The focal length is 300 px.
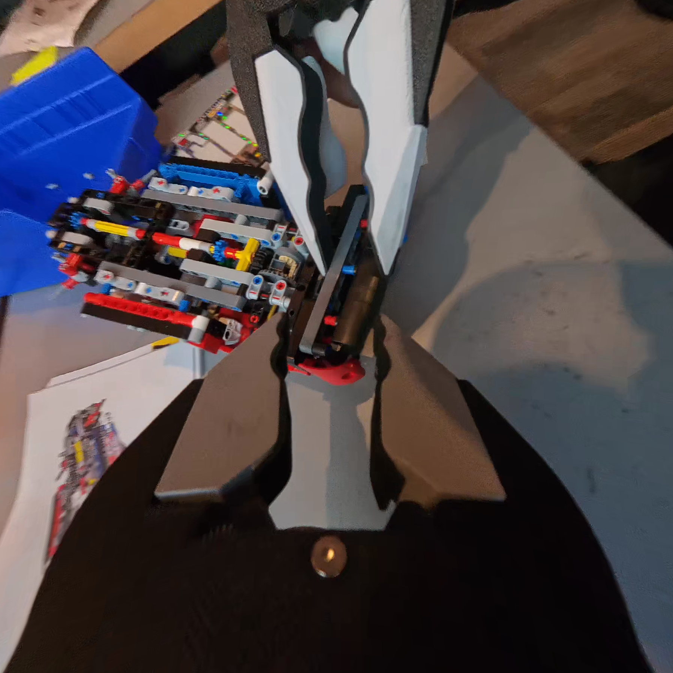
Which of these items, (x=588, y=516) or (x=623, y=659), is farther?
(x=588, y=516)

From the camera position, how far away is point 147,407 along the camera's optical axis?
0.822 ft

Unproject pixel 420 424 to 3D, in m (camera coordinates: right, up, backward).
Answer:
(0.022, -0.023, -0.078)

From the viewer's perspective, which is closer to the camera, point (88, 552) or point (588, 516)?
point (88, 552)

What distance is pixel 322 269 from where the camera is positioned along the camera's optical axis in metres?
0.172

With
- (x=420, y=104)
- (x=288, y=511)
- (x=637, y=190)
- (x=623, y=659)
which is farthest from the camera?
(x=637, y=190)

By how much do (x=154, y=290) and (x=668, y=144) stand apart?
61.9 centimetres

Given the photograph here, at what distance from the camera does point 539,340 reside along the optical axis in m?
0.181

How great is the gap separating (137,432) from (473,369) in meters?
0.261

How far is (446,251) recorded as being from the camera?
221 mm

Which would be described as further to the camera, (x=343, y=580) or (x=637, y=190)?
(x=637, y=190)

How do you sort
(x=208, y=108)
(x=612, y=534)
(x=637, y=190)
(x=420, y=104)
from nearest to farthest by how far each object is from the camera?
(x=420, y=104), (x=612, y=534), (x=637, y=190), (x=208, y=108)

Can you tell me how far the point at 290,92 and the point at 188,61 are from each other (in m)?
0.450

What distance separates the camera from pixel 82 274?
0.733ft

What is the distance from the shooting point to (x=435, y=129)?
265mm

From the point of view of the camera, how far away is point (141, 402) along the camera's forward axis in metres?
0.255

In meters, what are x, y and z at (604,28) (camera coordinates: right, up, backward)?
(0.924, 1.059, -1.088)

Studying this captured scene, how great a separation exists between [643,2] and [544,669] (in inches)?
19.43

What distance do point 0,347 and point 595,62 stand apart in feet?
5.634

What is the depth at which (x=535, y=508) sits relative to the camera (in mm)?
60

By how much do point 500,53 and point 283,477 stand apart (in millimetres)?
1703

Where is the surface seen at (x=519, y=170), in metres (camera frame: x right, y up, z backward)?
(0.133, 0.120, -0.225)

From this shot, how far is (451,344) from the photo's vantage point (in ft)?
0.644
